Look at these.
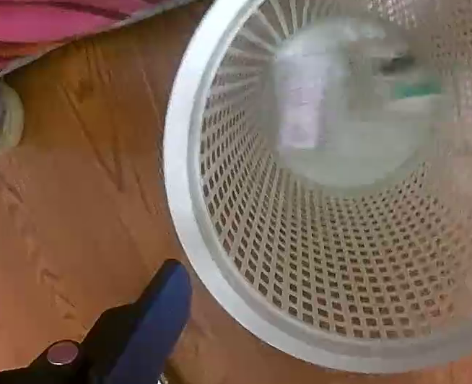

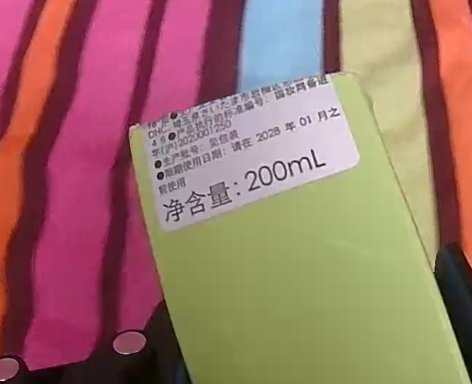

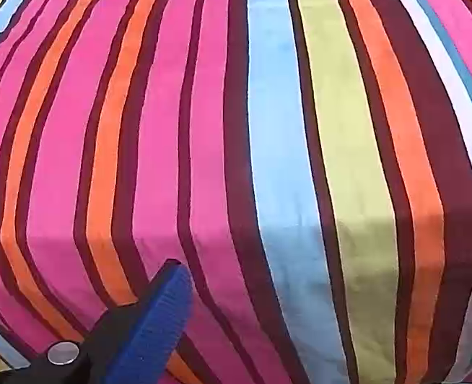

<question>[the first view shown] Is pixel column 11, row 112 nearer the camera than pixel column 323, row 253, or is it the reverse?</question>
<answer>Checking pixel column 11, row 112 against pixel column 323, row 253, the one with less depth is pixel column 323, row 253.</answer>
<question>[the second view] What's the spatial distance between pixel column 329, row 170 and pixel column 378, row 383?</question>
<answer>In the real scene, pixel column 329, row 170 and pixel column 378, row 383 are separated by 39 mm, point to point.</answer>
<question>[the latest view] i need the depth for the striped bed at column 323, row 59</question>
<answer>From the lens, the striped bed at column 323, row 59 is about 272 mm away.</answer>
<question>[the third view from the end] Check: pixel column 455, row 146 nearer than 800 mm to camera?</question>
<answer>Yes.</answer>
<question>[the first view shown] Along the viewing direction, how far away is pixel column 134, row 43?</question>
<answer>The distance between the lens and pixel column 134, row 43 is 428 mm.</answer>
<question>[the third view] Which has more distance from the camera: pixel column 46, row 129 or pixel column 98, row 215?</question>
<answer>Between pixel column 98, row 215 and pixel column 46, row 129, the one lying at greater depth is pixel column 46, row 129.</answer>
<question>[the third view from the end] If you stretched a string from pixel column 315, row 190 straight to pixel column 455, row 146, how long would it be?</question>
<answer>Straight-line distance, pixel column 315, row 190 to pixel column 455, row 146: 130 mm.</answer>
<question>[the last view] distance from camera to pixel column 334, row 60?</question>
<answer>From where the picture was taken, pixel column 334, row 60 is about 269 mm away.</answer>
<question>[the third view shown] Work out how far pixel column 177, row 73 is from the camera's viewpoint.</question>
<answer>Along the camera's viewing axis, pixel column 177, row 73 is 287 mm out.</answer>
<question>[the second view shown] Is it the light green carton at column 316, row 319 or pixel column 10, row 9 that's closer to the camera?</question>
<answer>The light green carton at column 316, row 319 and pixel column 10, row 9 differ in depth, and the closer of them is the light green carton at column 316, row 319.</answer>
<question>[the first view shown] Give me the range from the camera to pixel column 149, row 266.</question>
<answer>Pixel column 149, row 266 lies at roughly 504 mm from the camera.</answer>
